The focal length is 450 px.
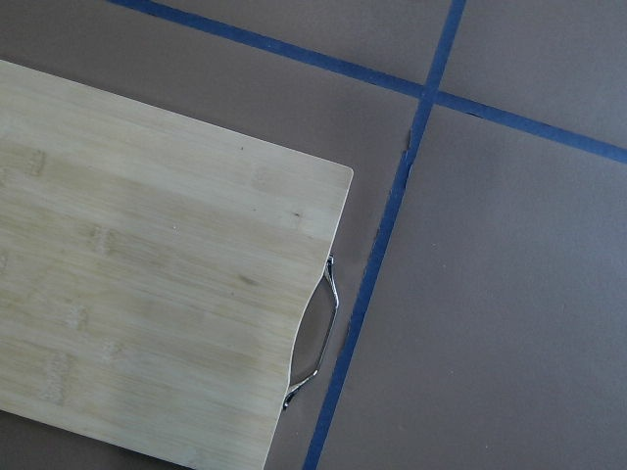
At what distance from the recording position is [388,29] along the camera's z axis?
0.338m

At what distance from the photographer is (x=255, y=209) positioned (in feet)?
1.072

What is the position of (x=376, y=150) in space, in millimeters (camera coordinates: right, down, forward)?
(46, -62, 339)

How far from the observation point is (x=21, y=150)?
32.5 centimetres

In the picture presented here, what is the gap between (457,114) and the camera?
33.9 centimetres

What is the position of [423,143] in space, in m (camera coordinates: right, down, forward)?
(0.082, -0.068, 0.339)

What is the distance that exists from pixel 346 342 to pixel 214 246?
0.396 ft

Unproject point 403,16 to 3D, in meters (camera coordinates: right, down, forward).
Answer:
(0.066, -0.163, 0.338)

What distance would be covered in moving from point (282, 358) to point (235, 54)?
0.227 m

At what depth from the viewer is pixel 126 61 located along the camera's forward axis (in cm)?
33.7

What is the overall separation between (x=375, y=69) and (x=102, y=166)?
0.696 ft

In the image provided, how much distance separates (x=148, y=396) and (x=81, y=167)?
0.171 meters

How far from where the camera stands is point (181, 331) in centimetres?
32.5

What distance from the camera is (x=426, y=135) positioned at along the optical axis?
339mm

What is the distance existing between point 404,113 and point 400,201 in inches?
2.60

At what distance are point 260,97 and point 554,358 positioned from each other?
0.296 meters

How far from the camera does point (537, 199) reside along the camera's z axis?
34.0 cm

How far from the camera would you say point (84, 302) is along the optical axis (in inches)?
12.74
